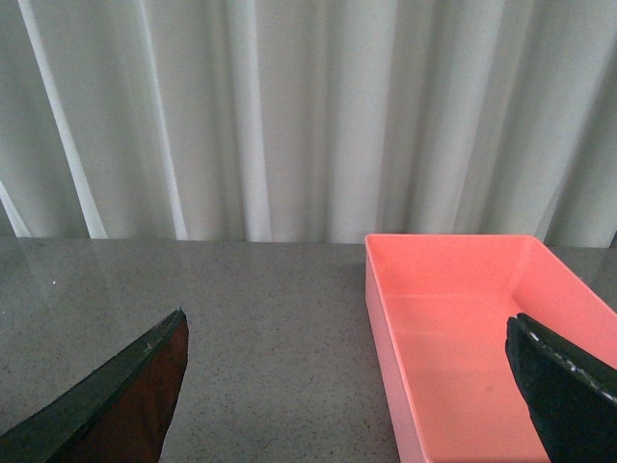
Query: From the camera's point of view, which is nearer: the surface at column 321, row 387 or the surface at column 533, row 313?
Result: The surface at column 321, row 387.
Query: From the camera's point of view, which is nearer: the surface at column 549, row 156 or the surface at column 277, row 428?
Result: The surface at column 277, row 428.
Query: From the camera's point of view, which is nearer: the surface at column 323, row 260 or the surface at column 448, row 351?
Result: The surface at column 448, row 351.
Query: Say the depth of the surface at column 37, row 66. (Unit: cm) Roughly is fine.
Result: 60 cm.
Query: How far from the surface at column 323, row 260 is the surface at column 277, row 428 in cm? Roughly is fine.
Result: 33 cm.
